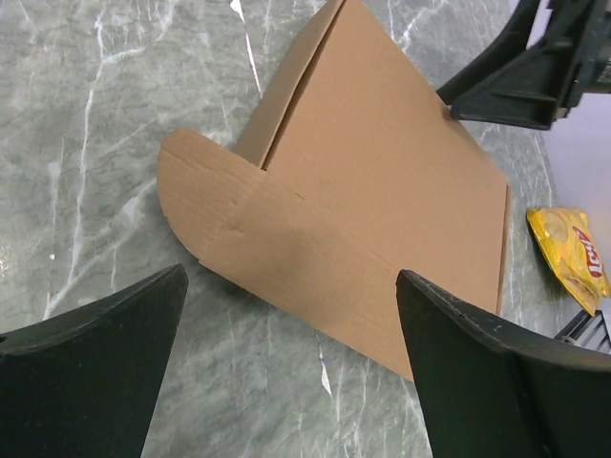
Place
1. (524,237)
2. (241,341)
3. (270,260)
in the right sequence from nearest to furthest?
(270,260), (241,341), (524,237)

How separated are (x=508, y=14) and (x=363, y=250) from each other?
672 millimetres

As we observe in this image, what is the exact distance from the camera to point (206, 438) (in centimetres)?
22.4

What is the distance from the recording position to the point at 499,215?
1.200ft

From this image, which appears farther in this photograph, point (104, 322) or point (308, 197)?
point (308, 197)

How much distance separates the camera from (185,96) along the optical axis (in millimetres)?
254

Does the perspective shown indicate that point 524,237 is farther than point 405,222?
Yes

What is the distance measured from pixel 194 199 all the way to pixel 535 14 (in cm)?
34.4

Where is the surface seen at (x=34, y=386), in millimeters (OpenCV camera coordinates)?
(-49, 28, 67)

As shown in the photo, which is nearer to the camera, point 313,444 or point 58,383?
point 58,383

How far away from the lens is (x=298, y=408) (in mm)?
266

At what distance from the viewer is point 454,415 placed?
0.090 m

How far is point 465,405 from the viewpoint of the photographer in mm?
85

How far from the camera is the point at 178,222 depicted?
18.8 centimetres

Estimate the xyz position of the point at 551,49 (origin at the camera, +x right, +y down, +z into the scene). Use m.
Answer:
(0.187, -0.138, 0.279)

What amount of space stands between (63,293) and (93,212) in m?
0.046

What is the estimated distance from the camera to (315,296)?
0.227 metres

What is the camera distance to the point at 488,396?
0.244ft

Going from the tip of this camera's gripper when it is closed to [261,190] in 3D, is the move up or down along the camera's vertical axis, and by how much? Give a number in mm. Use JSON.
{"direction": "up", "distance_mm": 39}

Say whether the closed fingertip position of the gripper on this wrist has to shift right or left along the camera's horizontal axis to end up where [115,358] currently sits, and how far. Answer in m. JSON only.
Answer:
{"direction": "left", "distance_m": 0.043}

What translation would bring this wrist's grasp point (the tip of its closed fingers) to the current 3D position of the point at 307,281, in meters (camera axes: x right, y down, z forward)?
(0.008, 0.012, 0.073)

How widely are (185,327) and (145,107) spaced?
14.1 centimetres

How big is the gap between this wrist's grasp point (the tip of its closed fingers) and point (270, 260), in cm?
6.1

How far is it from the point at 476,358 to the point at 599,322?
79.2 centimetres

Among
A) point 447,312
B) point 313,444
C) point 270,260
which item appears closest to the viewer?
point 447,312

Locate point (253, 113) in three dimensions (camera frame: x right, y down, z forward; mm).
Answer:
(-39, -91, 286)

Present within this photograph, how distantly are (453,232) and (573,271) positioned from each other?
0.354 metres
